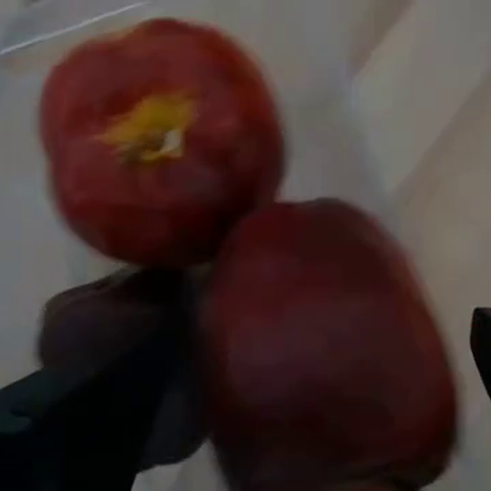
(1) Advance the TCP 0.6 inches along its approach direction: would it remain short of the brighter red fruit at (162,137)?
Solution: yes
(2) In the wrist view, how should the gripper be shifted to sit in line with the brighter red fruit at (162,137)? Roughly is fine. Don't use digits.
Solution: left two inches, then up two inches
